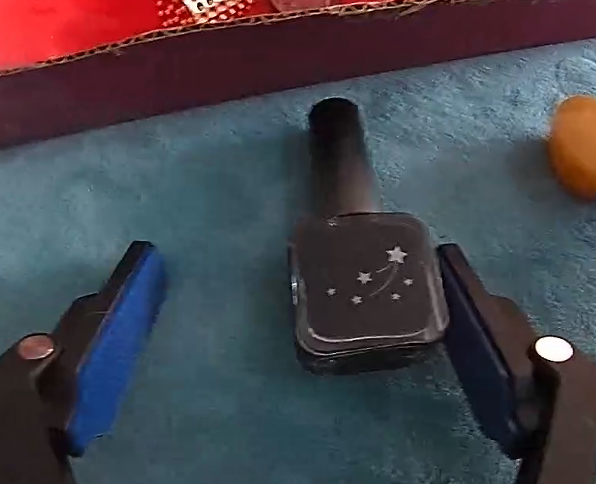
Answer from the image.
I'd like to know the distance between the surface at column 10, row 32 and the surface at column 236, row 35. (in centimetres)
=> 8.9
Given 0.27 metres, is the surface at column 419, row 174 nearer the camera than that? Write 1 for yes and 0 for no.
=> 1
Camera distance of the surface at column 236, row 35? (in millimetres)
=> 113
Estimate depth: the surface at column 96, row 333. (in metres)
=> 0.084
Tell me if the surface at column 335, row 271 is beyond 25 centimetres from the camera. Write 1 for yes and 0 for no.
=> 0
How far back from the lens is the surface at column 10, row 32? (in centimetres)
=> 13.3
